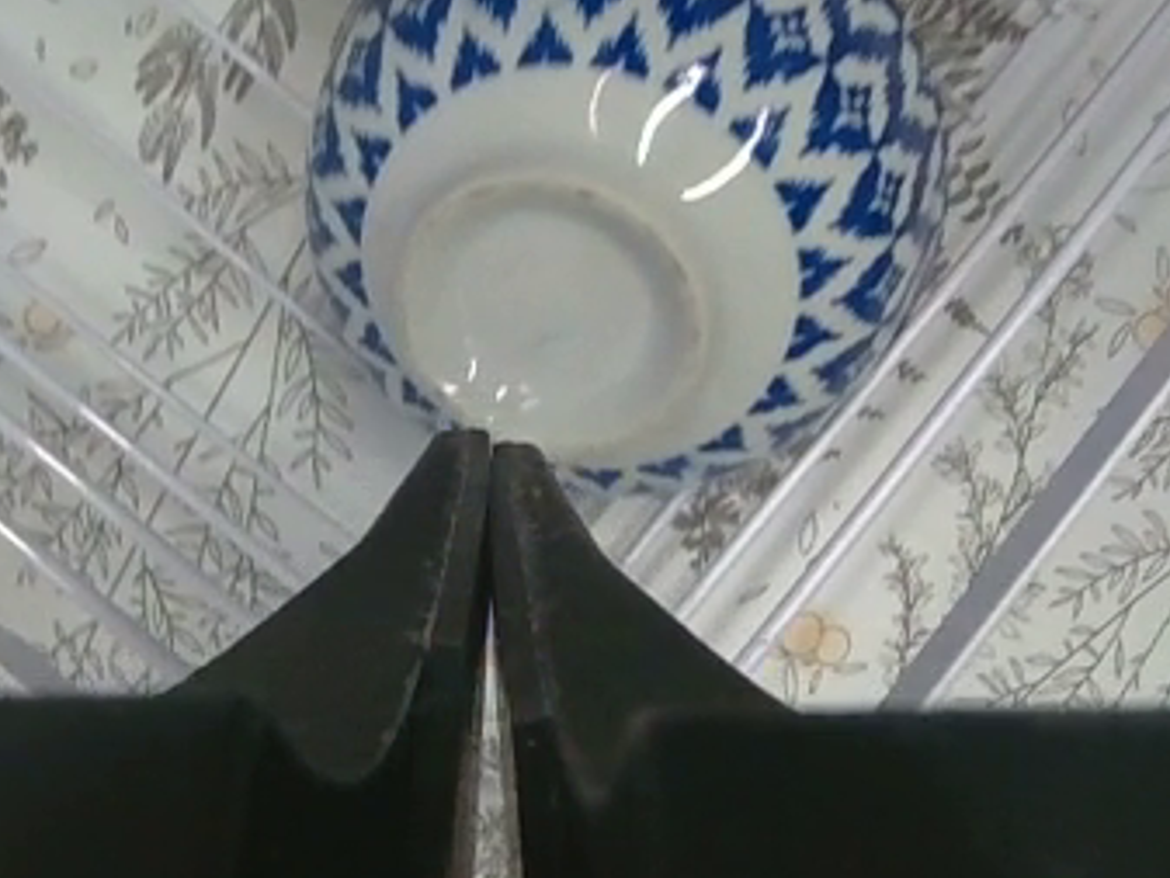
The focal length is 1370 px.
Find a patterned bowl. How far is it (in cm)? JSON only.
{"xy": [623, 206], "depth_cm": 19.7}
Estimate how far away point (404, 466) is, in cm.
29.1
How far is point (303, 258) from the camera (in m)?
0.289
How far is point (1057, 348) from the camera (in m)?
0.304
